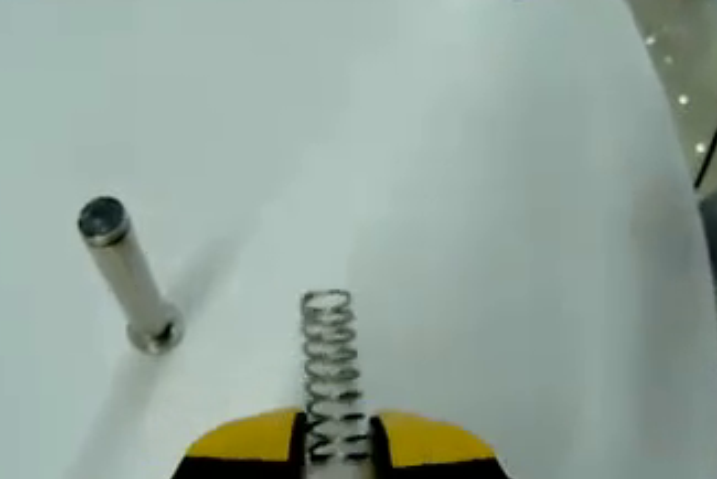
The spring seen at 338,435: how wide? 1.6 centimetres
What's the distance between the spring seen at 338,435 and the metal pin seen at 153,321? 6.1 centimetres
